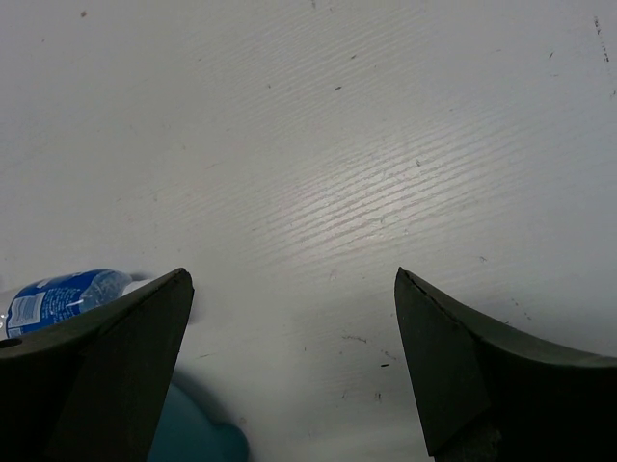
Operator: How far should the end effector advance along its axis to be level with the bottle at x=52, y=300? A rough figure will do. Tell me briefly.
Robot: 43 mm ahead.
Operator: left or right of the jaws: the bottle at x=52, y=300
Answer in a sentence.
Robot: I'm going with left.
